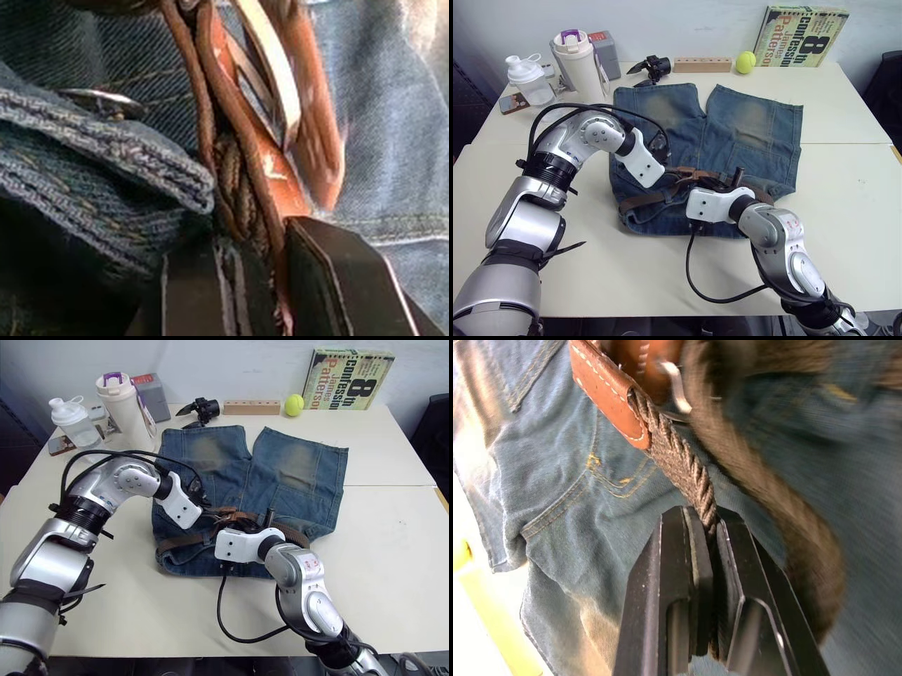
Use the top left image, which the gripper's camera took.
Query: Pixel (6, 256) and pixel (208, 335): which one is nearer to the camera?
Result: Pixel (208, 335) is closer to the camera.
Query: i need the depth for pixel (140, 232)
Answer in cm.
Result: Somewhere near 8.7 centimeters.
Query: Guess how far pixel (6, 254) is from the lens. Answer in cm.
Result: About 9.3 centimeters from the camera.
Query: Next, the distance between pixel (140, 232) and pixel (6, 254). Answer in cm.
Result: ~2.0 centimeters
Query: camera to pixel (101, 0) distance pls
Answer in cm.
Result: 10.2 centimeters, roughly.
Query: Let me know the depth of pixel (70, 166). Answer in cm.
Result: Its depth is about 8.3 centimeters.
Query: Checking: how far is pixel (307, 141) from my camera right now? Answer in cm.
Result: About 10.2 centimeters from the camera.
